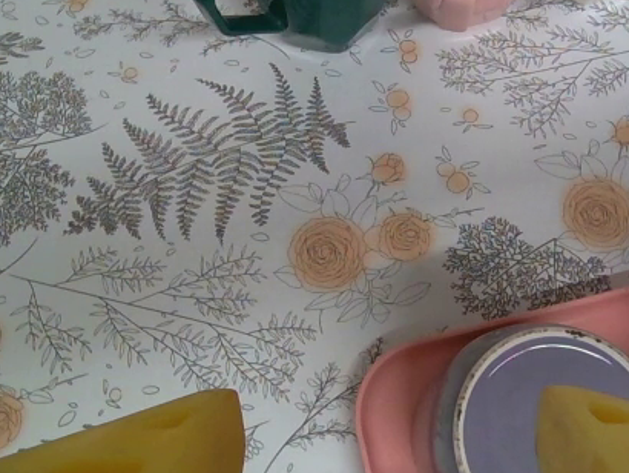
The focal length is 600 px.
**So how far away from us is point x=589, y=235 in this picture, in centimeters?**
approximately 30.4 centimeters

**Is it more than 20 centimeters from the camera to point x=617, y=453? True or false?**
false

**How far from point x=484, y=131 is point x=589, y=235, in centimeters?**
approximately 8.1 centimeters

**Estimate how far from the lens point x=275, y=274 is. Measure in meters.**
approximately 0.312 meters

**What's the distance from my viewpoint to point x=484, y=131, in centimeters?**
approximately 32.8 centimeters

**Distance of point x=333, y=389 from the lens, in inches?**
approximately 11.5 inches

